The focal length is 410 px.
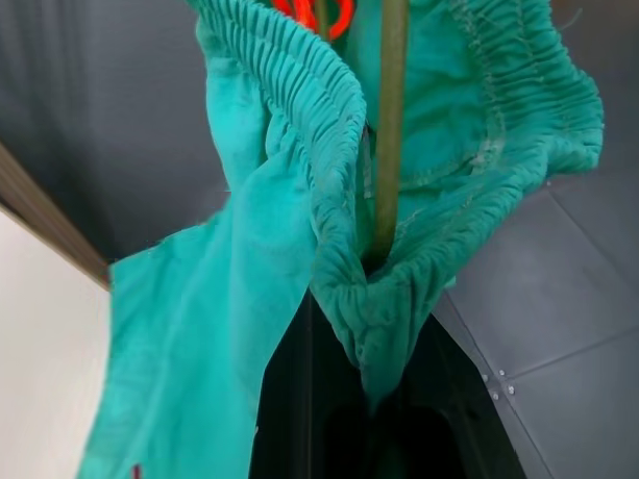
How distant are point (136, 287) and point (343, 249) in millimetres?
234

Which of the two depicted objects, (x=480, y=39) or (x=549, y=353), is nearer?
(x=480, y=39)

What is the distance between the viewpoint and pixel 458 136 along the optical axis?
106 millimetres

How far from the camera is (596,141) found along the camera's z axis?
0.088 m

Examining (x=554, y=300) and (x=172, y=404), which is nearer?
(x=172, y=404)

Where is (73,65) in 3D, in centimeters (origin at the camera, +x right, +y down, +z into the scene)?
(-32.9, -23.4, 53.2)

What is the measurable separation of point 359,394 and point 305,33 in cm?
8.1

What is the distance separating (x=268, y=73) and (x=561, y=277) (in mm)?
1095

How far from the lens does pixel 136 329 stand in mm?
264

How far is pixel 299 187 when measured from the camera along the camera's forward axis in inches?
4.64

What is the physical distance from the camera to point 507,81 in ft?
0.317

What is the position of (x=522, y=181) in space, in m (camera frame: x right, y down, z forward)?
(0.037, -0.010, 0.074)

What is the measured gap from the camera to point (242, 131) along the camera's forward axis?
0.130 meters

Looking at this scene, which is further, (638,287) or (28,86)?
(638,287)

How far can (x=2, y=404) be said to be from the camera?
0.267 m

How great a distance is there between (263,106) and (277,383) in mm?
91

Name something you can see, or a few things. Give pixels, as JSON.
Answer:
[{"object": "thin wire hanger", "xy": [389, 116]}]

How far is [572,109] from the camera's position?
9.2cm
